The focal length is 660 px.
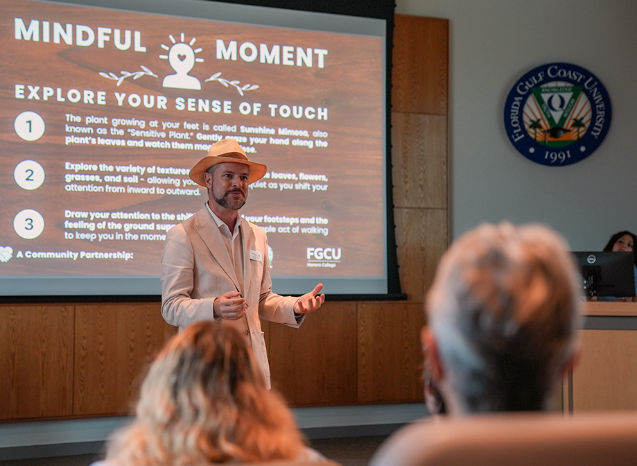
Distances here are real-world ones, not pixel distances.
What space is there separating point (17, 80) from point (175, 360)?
3.83m

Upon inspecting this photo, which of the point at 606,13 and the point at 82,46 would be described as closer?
the point at 82,46

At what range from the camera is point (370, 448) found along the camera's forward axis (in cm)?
454

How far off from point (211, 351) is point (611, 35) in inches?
212

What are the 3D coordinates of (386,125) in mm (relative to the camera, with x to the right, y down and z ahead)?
(517, -815, 5027)

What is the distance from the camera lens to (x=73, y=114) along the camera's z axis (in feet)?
14.4

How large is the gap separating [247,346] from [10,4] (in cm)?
402

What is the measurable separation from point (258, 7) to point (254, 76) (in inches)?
19.9

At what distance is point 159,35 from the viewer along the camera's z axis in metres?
4.58

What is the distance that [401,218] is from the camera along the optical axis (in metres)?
5.10

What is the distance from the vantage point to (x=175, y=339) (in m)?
1.12

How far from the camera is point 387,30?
16.6 feet

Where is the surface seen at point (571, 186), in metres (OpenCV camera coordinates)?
(2.06, -0.38, 5.36)

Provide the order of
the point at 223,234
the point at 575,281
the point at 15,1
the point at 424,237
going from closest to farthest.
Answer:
the point at 575,281
the point at 223,234
the point at 15,1
the point at 424,237

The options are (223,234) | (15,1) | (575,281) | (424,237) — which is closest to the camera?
(575,281)

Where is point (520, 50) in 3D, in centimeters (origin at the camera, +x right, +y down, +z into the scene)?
(165, -148, 539)

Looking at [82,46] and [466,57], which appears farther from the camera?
[466,57]

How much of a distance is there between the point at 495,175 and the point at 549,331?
4745 mm

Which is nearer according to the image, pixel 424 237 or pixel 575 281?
pixel 575 281

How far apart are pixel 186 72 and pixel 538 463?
4365 millimetres

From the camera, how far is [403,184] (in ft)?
16.7

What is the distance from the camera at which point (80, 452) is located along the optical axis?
14.3 ft

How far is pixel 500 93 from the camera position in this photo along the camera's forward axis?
17.6 feet
